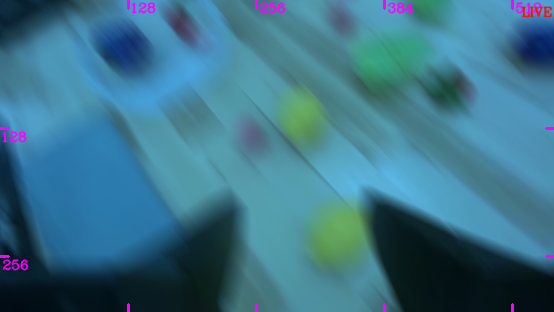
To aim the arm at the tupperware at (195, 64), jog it 105mm left and 42mm up.
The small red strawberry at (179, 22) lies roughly 349mm from the fingertips.
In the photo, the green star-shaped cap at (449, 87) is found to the right of the gripper.
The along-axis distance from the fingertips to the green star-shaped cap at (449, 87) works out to 168mm.
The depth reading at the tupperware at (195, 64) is 317mm.
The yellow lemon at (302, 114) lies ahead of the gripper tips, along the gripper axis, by 162mm.
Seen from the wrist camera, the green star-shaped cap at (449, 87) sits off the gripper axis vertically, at 26mm up.
